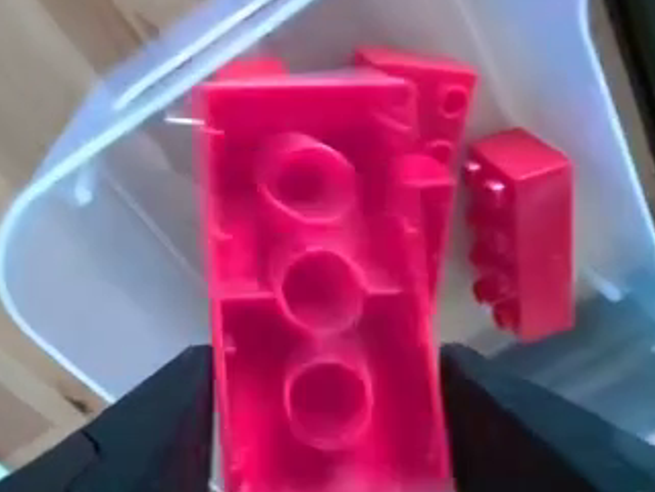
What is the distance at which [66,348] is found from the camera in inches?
5.54

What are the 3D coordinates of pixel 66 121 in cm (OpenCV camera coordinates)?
(-7.9, -3.7, 19.4)

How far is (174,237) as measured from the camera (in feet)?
0.73

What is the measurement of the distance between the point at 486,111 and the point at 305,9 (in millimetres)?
70

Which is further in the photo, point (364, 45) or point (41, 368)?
point (41, 368)

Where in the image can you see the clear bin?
(94, 229)

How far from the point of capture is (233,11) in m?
0.19

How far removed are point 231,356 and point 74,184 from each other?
0.12m

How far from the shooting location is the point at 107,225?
8.40 inches

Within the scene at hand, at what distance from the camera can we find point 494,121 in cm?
22.6

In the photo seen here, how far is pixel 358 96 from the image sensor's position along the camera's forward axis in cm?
11.1

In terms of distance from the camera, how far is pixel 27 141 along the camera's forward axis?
7.62 inches

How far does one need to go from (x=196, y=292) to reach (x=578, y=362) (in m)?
0.16

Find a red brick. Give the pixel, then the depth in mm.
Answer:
(319, 370), 101 mm

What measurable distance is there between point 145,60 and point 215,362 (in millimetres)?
117

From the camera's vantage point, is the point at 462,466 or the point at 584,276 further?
the point at 584,276

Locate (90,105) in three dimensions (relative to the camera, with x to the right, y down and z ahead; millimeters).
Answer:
(-70, -42, 192)

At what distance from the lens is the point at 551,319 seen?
0.760ft
